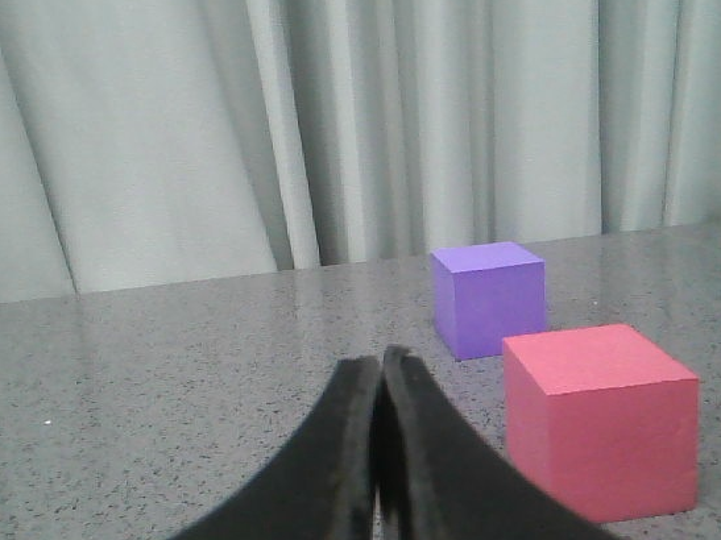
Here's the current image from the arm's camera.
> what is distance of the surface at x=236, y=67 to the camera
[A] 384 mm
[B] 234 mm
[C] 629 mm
C
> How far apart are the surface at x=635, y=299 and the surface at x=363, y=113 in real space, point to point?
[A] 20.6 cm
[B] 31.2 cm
B
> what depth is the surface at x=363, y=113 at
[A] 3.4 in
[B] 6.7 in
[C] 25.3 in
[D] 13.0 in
C
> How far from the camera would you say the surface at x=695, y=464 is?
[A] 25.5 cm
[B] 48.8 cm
A
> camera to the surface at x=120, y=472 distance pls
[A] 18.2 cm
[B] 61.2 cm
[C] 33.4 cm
C
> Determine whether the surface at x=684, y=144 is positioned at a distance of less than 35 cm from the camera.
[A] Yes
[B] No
B
